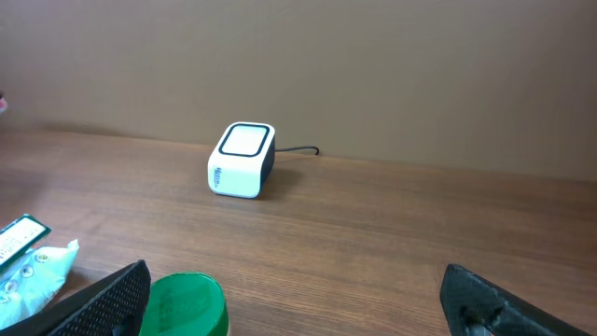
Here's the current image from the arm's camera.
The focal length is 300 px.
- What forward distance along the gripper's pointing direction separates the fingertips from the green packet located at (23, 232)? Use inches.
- ~7.0 inches
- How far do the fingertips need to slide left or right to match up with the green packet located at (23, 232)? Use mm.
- left 279 millimeters
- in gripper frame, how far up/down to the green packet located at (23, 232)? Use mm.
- down 117 millimeters
